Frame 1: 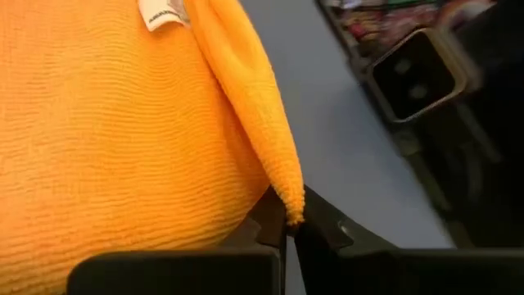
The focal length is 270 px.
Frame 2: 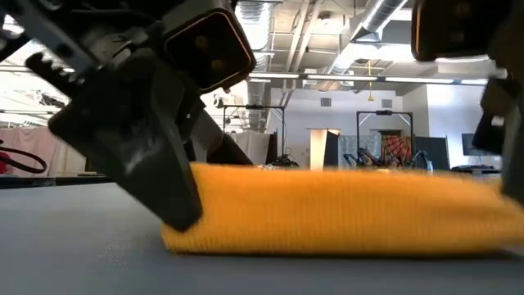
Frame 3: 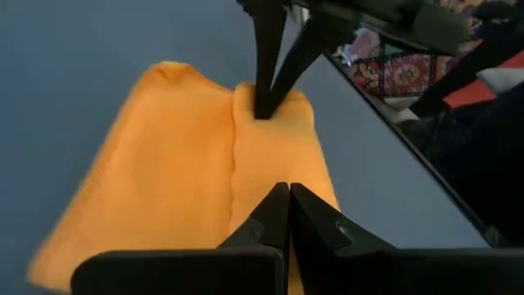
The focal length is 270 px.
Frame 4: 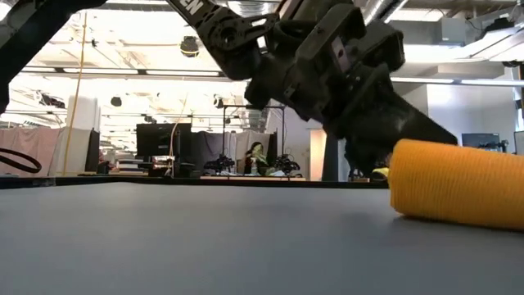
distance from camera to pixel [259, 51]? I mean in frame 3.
17.6 centimetres
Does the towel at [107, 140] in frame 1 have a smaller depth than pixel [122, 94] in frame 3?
yes
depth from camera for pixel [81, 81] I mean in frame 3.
18.7 centimetres
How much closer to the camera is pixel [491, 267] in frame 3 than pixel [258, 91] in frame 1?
8.1 centimetres
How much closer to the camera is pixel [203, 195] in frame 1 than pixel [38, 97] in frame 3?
5.9 centimetres
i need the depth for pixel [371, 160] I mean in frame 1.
17.6 centimetres
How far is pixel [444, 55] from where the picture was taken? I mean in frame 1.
16.2 centimetres
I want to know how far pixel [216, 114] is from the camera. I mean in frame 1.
12.6 centimetres
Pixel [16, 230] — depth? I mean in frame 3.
12.2 centimetres
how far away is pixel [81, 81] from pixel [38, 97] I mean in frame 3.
3.0 centimetres
